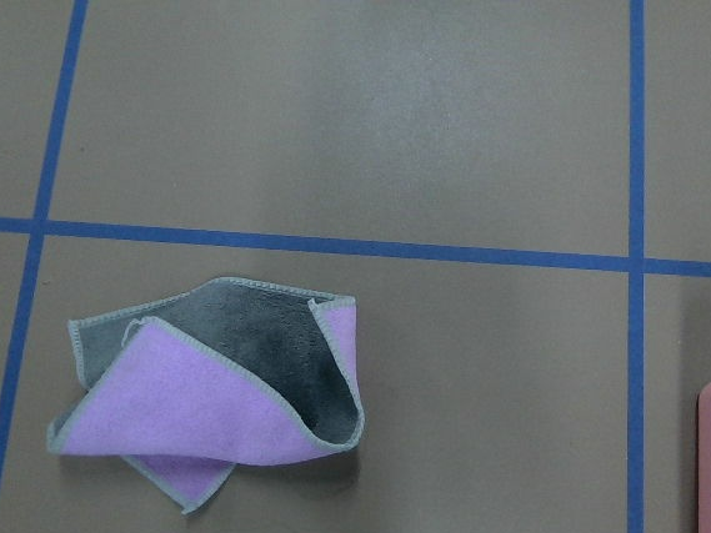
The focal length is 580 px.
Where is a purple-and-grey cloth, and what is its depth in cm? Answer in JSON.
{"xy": [214, 377], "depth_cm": 32.9}
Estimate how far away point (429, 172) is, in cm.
39.4
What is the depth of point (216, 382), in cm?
32.9
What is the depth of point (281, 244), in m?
0.387
